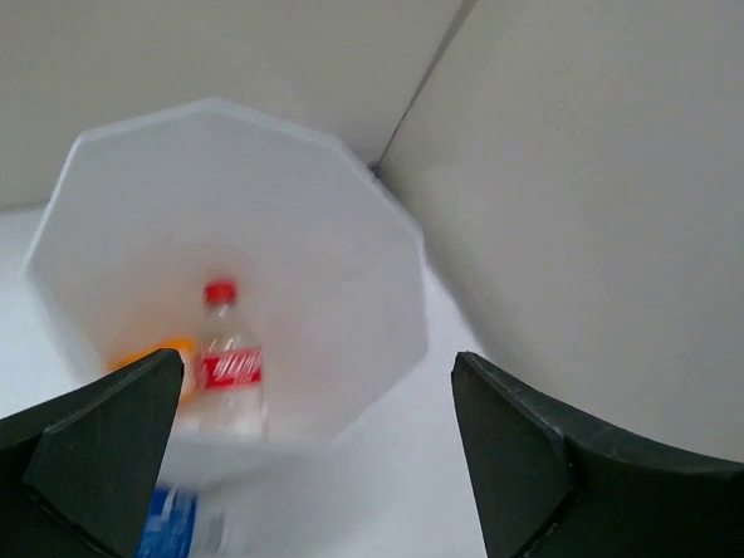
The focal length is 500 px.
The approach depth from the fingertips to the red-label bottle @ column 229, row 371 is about one hundred seventy-five millimetres.
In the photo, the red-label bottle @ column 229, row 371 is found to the left of the gripper.
